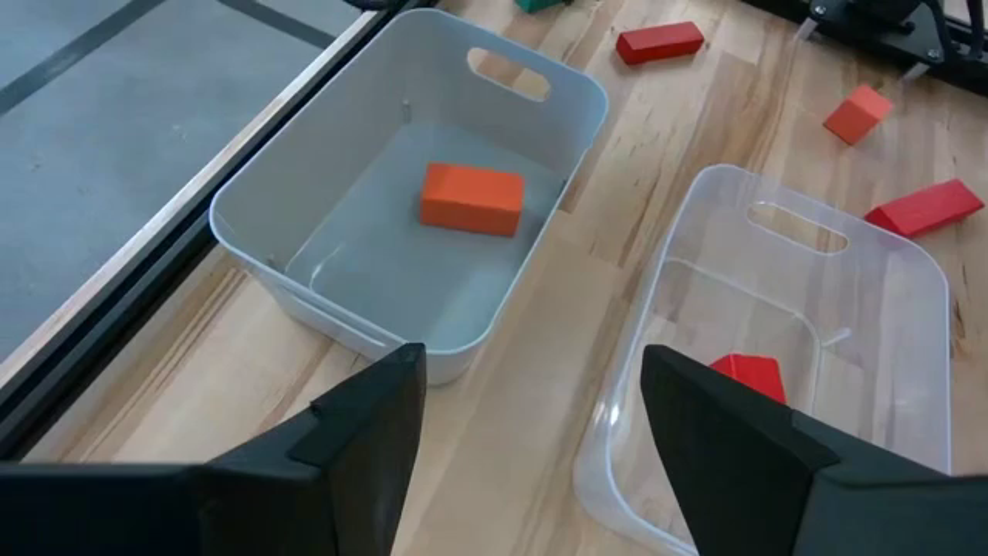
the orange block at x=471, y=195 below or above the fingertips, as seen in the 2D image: Above
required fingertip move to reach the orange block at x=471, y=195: Left: 2.7 cm, then up: 0.1 cm, then forward: 20.8 cm
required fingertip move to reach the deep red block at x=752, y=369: Right: 13.1 cm, then down: 8.4 cm, then forward: 14.7 cm
